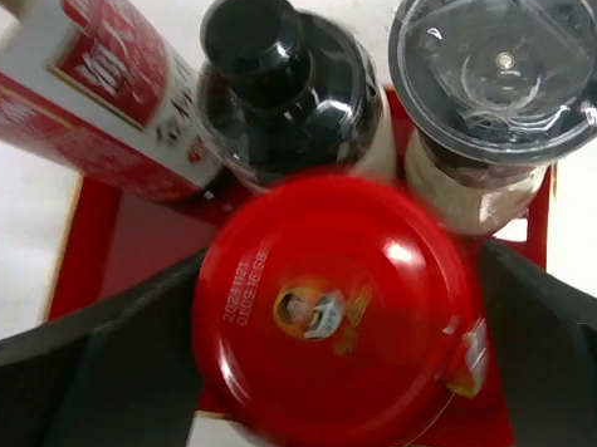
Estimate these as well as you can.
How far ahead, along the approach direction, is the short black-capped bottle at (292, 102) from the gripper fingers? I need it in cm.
2.9 centimetres
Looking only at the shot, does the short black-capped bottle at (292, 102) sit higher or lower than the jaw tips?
higher
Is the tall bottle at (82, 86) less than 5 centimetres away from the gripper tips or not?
no
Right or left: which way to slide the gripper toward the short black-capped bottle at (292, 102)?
left
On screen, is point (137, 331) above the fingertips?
no
